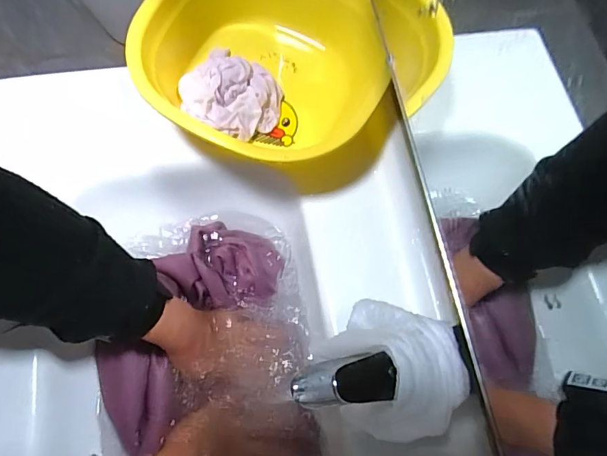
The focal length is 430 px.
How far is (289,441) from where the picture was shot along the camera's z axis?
47.1cm

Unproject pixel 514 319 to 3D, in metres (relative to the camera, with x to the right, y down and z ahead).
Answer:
(0.247, 0.108, 0.515)

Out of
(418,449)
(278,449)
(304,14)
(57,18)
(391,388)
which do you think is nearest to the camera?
(391,388)

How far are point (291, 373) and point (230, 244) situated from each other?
16.8 centimetres

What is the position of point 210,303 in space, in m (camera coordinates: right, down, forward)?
(-0.113, 0.091, 0.507)

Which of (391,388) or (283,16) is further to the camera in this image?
(283,16)

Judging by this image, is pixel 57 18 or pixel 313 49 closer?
pixel 313 49

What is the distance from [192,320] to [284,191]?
0.574 ft

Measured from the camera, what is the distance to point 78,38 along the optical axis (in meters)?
1.436

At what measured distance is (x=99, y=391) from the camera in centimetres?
44.3

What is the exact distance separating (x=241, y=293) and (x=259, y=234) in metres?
0.081

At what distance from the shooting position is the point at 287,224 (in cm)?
54.0

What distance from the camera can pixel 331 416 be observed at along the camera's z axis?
17.82 inches

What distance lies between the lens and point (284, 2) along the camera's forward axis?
516 millimetres

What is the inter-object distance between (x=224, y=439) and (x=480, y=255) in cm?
33.7

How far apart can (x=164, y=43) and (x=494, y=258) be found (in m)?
0.422

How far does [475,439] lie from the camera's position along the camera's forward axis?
1.266 feet

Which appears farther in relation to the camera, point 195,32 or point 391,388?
point 195,32

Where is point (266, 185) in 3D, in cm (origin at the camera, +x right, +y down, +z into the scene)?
(-4.4, -4.9, 49.1)

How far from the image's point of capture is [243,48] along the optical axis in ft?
1.778

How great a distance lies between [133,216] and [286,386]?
0.900ft

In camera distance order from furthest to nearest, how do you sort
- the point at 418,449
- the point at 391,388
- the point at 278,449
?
1. the point at 278,449
2. the point at 418,449
3. the point at 391,388

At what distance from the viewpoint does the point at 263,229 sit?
0.544 metres
